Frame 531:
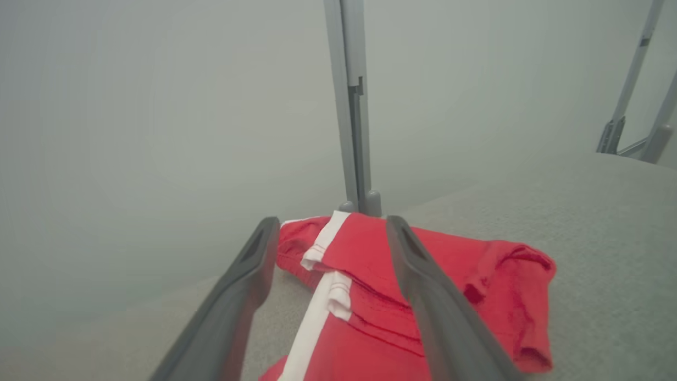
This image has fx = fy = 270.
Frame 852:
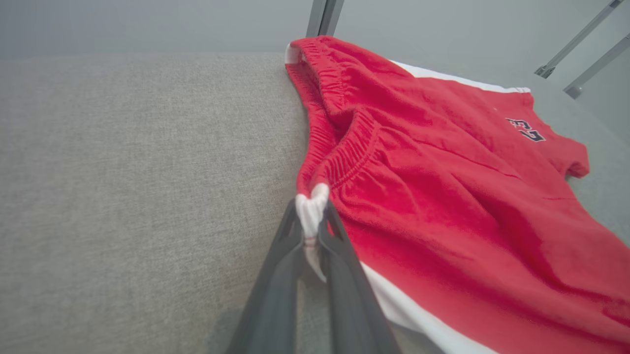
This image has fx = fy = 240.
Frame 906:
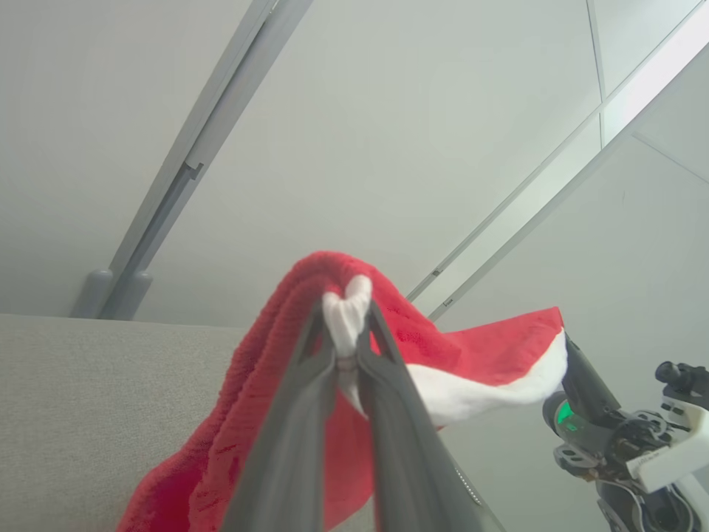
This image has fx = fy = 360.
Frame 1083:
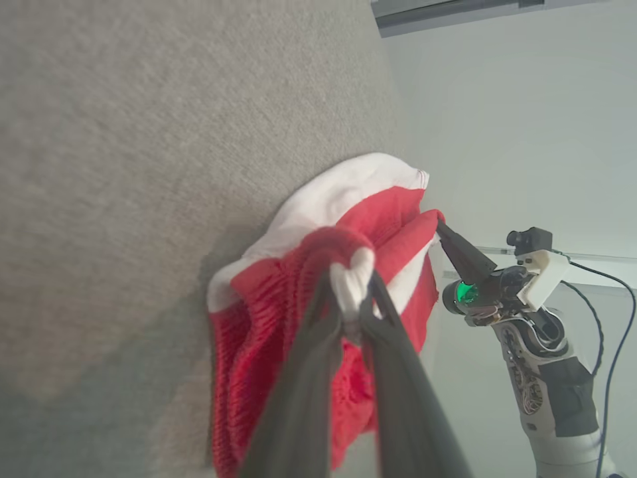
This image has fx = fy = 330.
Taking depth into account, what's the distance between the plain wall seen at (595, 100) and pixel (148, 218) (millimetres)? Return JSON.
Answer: {"result_mm": 725}
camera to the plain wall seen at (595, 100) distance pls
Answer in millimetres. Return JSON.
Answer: {"result_mm": 516}
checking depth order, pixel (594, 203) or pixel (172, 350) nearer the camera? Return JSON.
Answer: {"result": "pixel (172, 350)"}
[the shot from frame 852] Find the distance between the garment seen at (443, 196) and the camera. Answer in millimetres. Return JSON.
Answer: {"result_mm": 138}
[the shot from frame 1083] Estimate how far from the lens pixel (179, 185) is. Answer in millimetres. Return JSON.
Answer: {"result_mm": 101}
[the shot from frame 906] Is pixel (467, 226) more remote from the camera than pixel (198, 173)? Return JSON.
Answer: {"result": true}
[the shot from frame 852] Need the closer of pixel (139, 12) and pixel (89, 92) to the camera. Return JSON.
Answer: {"result": "pixel (89, 92)"}
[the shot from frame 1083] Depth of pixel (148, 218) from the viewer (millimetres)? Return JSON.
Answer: {"result_mm": 95}
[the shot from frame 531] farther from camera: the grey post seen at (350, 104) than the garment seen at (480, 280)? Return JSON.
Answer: {"result": true}
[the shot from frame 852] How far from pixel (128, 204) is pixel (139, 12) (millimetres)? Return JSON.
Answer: {"result_mm": 409}
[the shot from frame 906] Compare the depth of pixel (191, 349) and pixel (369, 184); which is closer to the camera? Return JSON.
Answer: {"result": "pixel (191, 349)"}
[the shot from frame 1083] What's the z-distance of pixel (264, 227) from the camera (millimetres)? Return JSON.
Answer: {"result_mm": 135}
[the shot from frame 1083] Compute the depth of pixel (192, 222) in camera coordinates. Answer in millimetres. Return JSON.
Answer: {"result_mm": 107}
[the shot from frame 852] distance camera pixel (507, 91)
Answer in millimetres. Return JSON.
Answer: {"result_mm": 291}
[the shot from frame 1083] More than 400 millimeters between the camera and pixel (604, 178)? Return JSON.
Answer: {"result": true}
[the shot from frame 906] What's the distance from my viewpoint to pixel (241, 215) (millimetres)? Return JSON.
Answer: {"result_mm": 732}
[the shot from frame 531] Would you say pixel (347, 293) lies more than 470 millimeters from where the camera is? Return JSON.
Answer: {"result": false}
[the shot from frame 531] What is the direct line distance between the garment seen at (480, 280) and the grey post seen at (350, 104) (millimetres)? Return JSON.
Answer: {"result_mm": 446}
